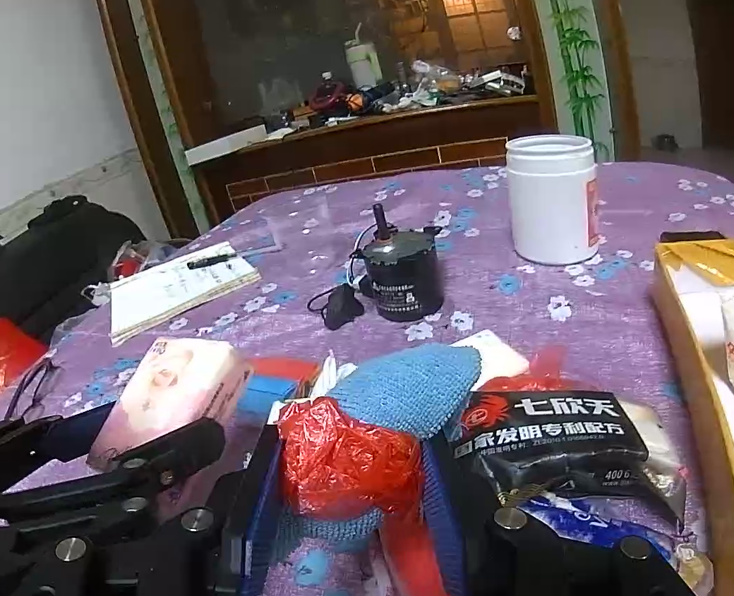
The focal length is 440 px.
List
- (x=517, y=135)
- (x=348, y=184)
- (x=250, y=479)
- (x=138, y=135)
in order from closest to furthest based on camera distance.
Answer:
(x=250, y=479) < (x=348, y=184) < (x=517, y=135) < (x=138, y=135)

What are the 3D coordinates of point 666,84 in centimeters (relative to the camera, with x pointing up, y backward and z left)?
(219.6, -321.1, -301.7)

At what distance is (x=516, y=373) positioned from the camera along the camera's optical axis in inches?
8.97

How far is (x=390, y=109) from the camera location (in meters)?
1.208

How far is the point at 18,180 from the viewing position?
3.916 ft

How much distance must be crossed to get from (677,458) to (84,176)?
1947 mm

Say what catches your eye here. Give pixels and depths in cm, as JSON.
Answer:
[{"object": "black packet", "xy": [550, 433], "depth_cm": 14.5}, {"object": "yellow-rimmed box", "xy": [691, 347], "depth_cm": 17.7}]

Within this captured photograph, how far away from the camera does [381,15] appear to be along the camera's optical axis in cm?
120.2

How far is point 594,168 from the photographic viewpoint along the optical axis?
335 mm

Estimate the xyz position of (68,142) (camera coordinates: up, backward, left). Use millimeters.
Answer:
(661, -1390, 1207)

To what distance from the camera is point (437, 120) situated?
1.153 m

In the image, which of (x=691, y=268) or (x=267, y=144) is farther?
(x=267, y=144)

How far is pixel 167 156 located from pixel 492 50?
1.311 meters

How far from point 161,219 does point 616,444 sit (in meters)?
2.015

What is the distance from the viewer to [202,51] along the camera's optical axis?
143.5 centimetres

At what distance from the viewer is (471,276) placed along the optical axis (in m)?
0.370

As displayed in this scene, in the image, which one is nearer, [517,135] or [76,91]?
[517,135]

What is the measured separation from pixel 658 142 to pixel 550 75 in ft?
11.724
